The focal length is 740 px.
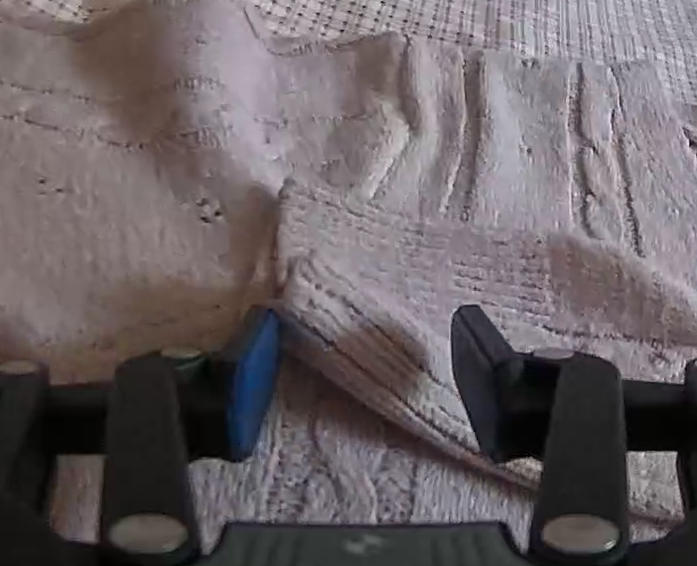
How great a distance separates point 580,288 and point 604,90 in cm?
12.8

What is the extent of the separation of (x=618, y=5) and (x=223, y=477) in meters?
0.357

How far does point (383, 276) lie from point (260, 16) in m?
0.135

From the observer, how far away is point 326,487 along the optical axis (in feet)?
0.558

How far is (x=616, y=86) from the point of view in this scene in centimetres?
30.4

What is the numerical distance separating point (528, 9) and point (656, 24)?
92 mm

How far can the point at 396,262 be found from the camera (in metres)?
0.211

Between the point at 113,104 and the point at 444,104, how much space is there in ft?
0.401

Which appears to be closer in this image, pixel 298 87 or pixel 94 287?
pixel 94 287

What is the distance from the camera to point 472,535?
66mm

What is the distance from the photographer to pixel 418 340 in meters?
0.188

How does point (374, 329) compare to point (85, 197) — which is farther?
point (85, 197)

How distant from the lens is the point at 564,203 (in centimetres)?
25.5

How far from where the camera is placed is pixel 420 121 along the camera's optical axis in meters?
0.261

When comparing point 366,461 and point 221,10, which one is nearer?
point 366,461

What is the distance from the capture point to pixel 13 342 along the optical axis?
6.75 inches

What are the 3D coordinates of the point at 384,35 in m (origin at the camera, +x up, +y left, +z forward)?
(0.100, -0.015, 0.288)

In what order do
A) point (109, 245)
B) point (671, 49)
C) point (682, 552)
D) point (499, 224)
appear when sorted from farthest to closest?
point (671, 49) > point (499, 224) > point (109, 245) > point (682, 552)

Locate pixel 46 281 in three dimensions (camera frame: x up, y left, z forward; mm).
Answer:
(-2, 81, 188)

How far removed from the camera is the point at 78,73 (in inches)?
9.74

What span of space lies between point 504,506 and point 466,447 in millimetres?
18

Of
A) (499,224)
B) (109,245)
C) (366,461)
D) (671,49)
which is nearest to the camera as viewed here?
(366,461)

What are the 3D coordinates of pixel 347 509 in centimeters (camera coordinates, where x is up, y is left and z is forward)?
(-5.3, 0.1, 16.8)
